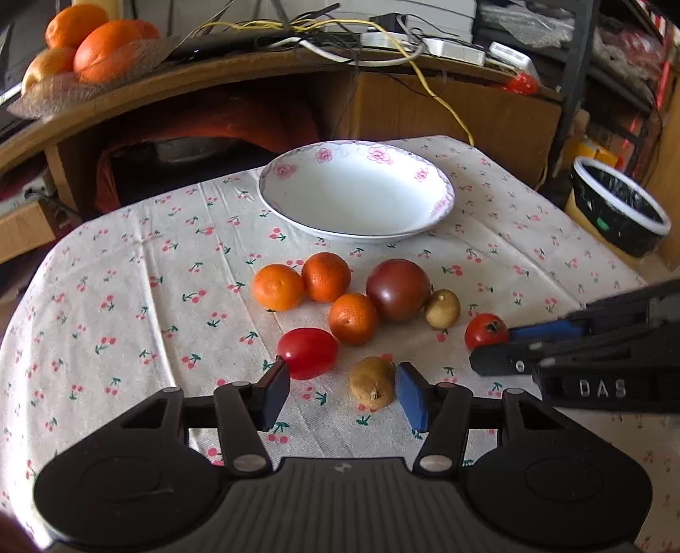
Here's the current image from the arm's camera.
**Question:** How far away from the viewer does the point at (120, 285) sit, in inches? Just the number.
**Answer:** 8.5

**Question:** How far does the point at (406, 143) sit from the point at (120, 285), in inches? Just the number.
**Answer:** 15.1

**Question:** Where along the depth axis is the point at (270, 99), counting from the camera, in inches? Just the number.
**Answer:** 18.1

**Question:** Which has the lower depth value, the point at (330, 257) or the point at (291, 185)?
**Answer:** point at (330, 257)

**Question:** Is the point at (179, 520) farther from the camera than the point at (406, 143)? Reply YES or NO.
**Answer:** NO

